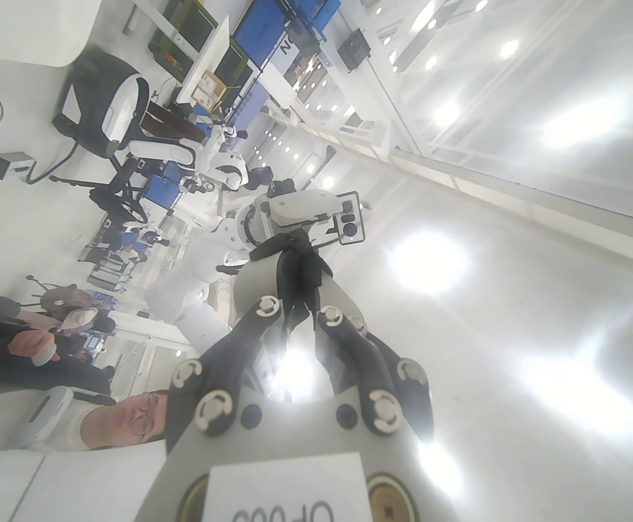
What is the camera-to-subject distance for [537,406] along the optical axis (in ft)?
9.922

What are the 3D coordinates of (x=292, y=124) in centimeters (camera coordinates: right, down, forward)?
(-40.3, -454.9, 743.1)

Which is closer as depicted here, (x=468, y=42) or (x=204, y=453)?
(x=204, y=453)

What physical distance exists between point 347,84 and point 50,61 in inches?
237.80

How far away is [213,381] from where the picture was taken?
2.67 inches

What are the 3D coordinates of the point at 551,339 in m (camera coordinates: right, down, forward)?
(3.533, 1.152, 3.151)

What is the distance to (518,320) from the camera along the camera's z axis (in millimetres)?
3436

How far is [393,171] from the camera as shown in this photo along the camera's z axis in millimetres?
5838

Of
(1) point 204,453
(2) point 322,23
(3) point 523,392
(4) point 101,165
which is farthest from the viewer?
(2) point 322,23

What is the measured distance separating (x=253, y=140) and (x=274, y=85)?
6.435ft

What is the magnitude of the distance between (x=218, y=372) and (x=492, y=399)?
4.763m

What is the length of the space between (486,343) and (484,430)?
1.226 m

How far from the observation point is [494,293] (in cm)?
371.6

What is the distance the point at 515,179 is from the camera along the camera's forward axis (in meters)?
3.718

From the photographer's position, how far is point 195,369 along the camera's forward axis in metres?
0.072

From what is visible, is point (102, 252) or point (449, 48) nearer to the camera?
point (102, 252)

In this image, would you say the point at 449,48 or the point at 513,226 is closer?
the point at 513,226

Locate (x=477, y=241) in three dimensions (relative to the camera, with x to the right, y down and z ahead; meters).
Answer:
(3.240, -0.322, 4.118)

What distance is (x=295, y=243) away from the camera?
132 millimetres

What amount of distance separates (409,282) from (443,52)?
549.0cm

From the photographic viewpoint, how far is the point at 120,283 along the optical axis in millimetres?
4684

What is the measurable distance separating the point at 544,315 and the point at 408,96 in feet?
18.100

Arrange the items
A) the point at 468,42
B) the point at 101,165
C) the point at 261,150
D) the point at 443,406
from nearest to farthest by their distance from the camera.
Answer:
the point at 101,165
the point at 443,406
the point at 468,42
the point at 261,150
